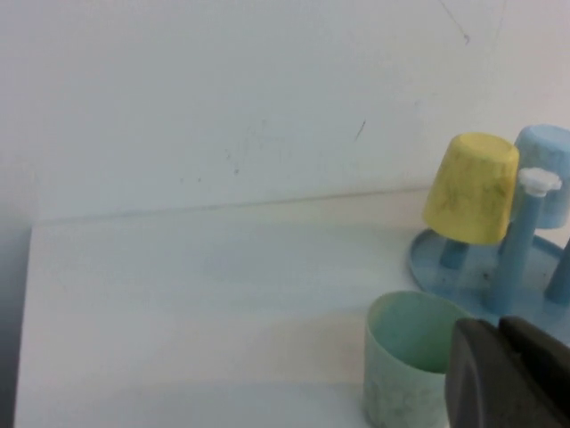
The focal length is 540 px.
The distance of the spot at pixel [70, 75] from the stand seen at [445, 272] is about 0.390 metres.
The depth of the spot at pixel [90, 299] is 0.457 metres.
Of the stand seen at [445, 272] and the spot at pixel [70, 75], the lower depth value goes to the spot at pixel [70, 75].
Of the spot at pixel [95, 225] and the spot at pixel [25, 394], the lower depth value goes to the spot at pixel [25, 394].
